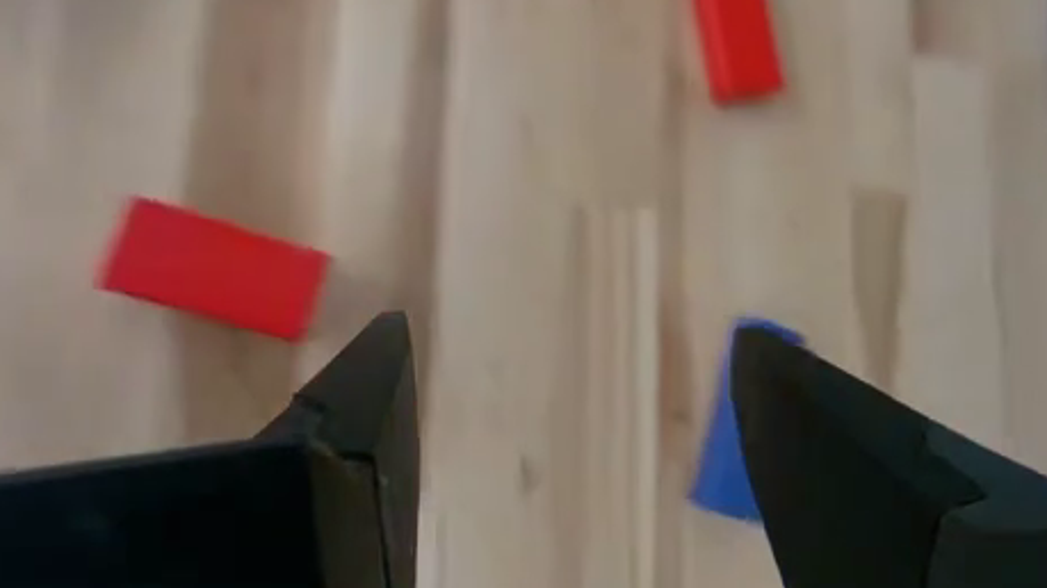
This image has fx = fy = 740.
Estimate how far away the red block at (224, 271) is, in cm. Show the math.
True span ≈ 6.1 cm
Edge pixels: (114, 240), (316, 297)
Span in pixels = √((316 − 114)² + (297 − 240)²) = 210 px
Depth = focal length × true span ÷ span in pixels = 740 × 6.1 ÷ 210 = 21.5 cm
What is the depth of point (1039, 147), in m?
0.374
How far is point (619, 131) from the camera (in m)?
0.303
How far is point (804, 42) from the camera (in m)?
0.338
